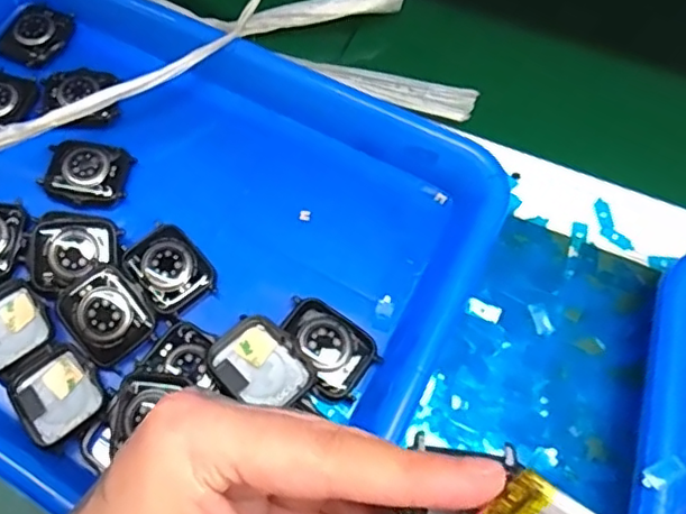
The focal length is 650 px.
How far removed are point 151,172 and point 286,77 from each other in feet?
0.304

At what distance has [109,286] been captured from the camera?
0.960ft

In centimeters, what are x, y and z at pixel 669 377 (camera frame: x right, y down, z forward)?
(13.3, 4.9, 31.2)

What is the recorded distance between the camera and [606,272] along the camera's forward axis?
1.181ft

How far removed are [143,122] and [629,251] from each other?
265 millimetres

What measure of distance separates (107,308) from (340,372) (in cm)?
11.2

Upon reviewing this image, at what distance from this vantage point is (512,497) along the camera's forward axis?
185 mm

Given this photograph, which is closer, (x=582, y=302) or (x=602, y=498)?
(x=602, y=498)

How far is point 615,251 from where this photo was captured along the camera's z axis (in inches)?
14.40

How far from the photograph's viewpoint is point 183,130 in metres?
0.354

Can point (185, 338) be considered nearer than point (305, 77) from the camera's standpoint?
Yes

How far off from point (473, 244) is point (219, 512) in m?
0.189

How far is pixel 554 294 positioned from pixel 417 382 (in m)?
0.096

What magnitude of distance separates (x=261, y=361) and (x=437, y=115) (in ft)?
0.587

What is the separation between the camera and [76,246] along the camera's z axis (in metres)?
0.300

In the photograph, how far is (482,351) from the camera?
1.090ft

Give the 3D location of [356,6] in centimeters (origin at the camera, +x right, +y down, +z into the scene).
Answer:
(0.7, -15.3, 39.2)

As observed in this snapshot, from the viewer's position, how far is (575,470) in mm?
319

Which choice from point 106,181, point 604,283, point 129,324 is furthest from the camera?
point 604,283

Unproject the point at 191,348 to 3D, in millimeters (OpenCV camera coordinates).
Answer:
(-71, 42, 297)

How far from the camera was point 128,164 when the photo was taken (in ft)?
1.104

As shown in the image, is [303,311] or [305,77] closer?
[303,311]

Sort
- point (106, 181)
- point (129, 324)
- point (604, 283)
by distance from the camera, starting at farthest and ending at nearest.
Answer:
1. point (604, 283)
2. point (106, 181)
3. point (129, 324)
